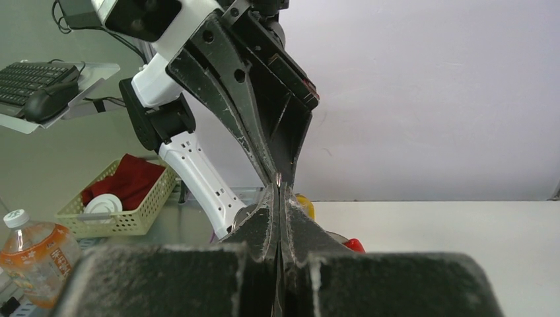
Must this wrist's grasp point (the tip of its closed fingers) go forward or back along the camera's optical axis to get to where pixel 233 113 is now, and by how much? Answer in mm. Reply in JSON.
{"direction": "forward", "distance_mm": 39}

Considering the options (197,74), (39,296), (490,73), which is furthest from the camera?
(490,73)

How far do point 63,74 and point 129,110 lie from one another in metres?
0.215

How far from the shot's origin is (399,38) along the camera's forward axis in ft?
2.005

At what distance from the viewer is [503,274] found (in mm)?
535

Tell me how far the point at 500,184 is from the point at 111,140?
3.855 ft

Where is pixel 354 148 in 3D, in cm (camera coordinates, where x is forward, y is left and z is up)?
(75.4, -19.2, 2.5)

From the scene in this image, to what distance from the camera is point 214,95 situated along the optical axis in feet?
0.634

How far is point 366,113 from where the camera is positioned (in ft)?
2.304

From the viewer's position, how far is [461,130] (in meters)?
0.697

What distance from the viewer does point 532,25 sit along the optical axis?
0.572 meters

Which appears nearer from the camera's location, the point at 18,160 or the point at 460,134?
the point at 460,134

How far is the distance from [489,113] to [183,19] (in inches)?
28.87

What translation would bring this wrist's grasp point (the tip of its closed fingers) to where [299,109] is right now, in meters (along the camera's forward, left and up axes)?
(0.069, -0.015, 0.055)

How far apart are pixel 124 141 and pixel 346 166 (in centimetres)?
71.5

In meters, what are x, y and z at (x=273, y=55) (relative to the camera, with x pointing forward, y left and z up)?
(0.208, 0.006, 0.076)

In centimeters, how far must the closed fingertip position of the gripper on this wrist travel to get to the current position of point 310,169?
65.7

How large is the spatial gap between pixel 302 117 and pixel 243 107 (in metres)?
0.054

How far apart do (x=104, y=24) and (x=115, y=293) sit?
200 mm

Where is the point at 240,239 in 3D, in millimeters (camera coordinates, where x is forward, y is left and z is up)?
(79, 12, -22)

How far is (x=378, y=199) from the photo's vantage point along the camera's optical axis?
2.703 ft

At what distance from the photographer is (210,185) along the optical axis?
19.38 inches

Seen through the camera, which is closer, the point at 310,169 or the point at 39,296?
the point at 39,296

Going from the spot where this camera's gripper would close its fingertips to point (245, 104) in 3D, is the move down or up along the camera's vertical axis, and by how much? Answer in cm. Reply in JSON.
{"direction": "up", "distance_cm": 5.2}

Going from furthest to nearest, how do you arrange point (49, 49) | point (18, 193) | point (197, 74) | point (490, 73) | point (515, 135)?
point (18, 193), point (49, 49), point (515, 135), point (490, 73), point (197, 74)

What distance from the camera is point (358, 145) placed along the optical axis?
0.748 m

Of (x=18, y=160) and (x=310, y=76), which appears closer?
(x=310, y=76)
